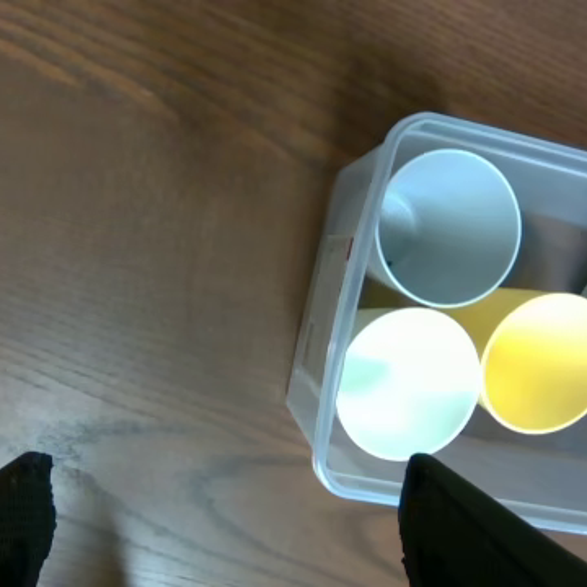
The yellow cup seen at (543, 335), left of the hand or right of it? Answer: right
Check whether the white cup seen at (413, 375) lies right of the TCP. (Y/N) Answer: Y
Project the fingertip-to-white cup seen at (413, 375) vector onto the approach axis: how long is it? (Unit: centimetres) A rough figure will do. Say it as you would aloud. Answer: fifteen centimetres
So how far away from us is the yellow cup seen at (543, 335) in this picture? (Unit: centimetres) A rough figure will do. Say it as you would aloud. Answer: twenty-eight centimetres
